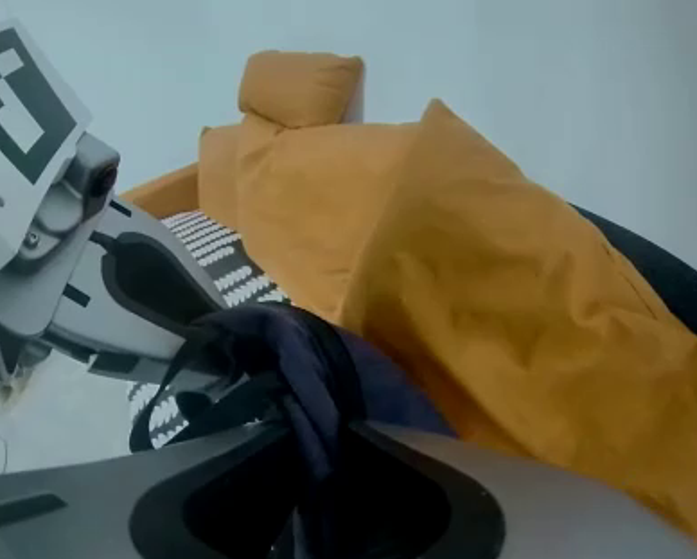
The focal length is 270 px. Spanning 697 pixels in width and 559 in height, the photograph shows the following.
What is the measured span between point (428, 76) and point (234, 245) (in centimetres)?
63.8

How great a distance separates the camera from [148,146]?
1.226 m

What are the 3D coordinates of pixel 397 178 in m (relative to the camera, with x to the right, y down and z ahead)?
(0.046, -0.092, 0.240)

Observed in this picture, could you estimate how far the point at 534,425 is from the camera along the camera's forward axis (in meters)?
0.160

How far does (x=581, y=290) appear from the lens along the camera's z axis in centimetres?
15.5

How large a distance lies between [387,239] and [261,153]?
349 millimetres

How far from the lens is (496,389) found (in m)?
0.179

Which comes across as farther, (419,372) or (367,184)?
(367,184)

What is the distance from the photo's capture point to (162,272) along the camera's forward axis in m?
0.145

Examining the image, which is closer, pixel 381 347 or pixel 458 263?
pixel 458 263

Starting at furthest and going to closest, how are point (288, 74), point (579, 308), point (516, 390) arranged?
1. point (288, 74)
2. point (516, 390)
3. point (579, 308)

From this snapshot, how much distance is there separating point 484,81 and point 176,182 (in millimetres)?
1066

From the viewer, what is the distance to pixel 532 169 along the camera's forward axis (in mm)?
304

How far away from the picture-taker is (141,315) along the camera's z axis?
0.091 metres

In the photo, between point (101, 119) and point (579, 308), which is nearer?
point (579, 308)

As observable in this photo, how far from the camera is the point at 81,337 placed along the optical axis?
0.223 ft

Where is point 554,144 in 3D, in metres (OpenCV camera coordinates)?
(0.250, -0.163, 0.268)

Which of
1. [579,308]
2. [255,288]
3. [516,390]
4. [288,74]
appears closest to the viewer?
[579,308]

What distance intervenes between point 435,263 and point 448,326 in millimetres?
50

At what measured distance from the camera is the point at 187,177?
36.98 inches

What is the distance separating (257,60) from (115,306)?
685mm

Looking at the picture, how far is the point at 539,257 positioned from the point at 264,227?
46.5cm

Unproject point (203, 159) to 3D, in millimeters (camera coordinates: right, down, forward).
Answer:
(-506, -430, 842)
